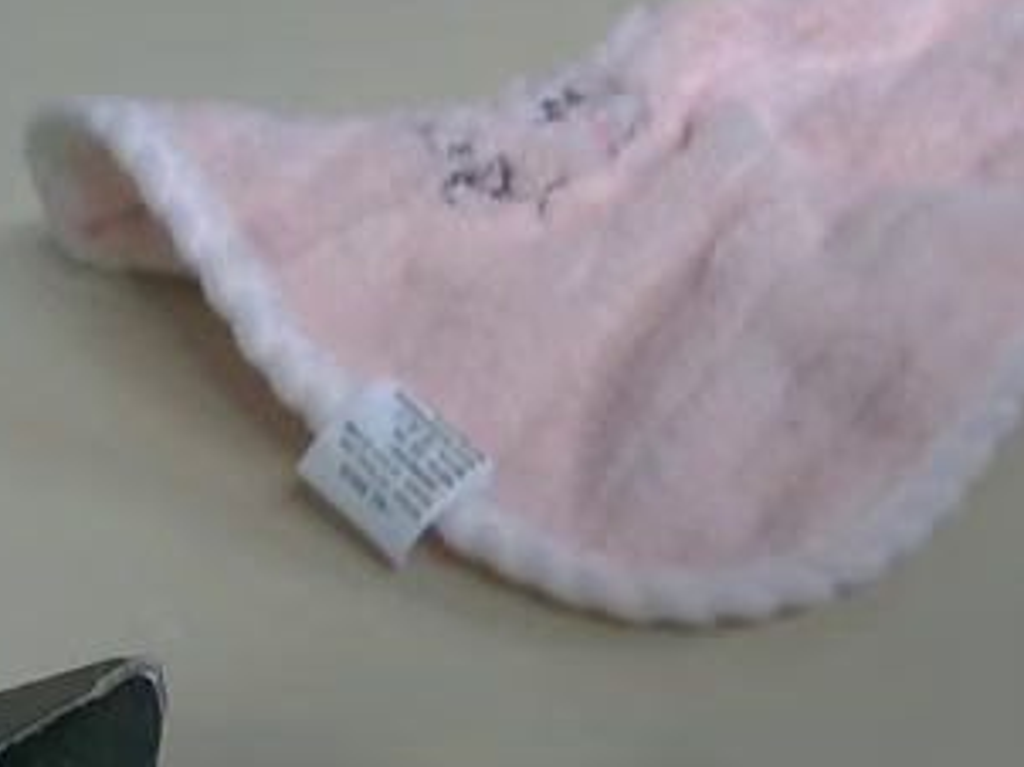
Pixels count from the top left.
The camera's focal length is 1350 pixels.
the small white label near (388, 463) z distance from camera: 21.5 cm
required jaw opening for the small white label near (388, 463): 2.3 cm
